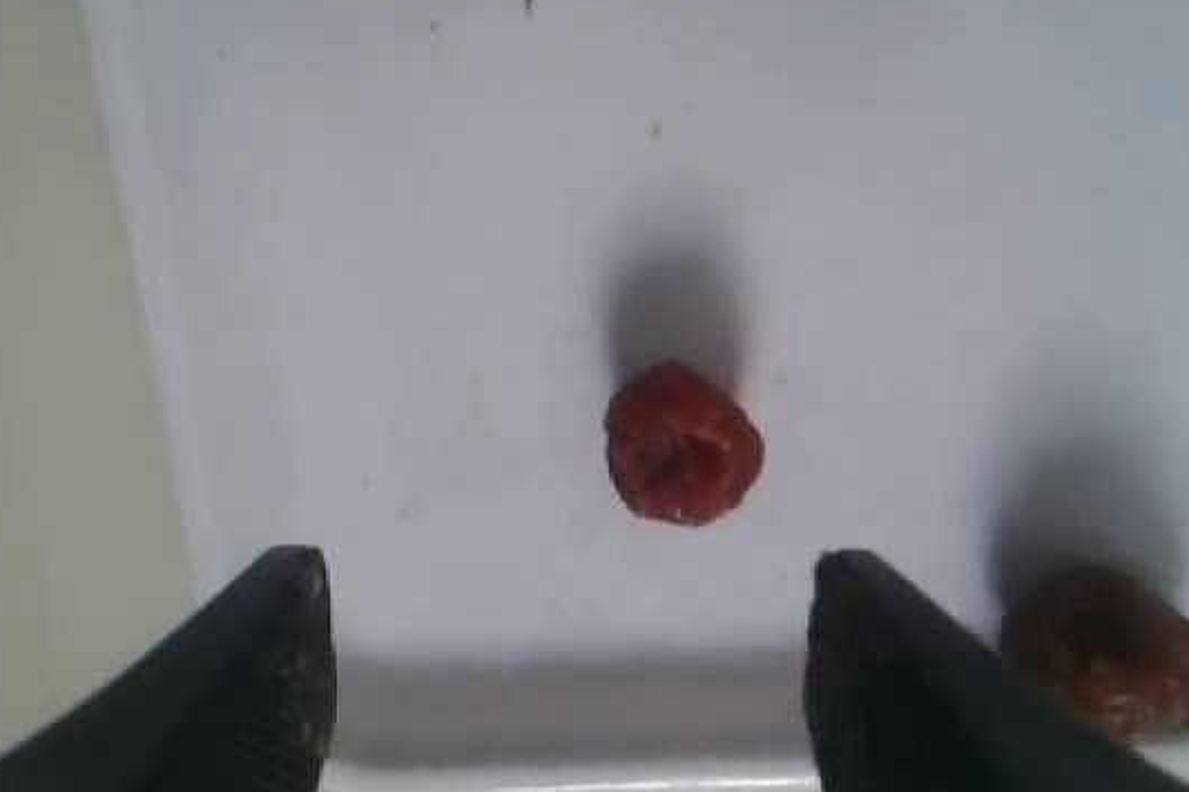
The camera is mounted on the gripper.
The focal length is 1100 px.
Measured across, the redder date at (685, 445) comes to 25 millimeters.
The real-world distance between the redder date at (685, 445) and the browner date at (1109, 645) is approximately 69 millimeters.
